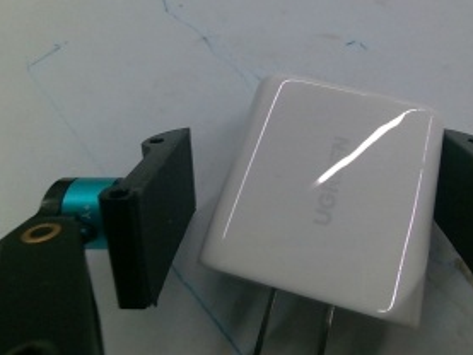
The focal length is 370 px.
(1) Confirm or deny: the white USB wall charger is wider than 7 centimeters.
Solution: No
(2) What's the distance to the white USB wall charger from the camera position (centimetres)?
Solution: Roughly 7.7 centimeters
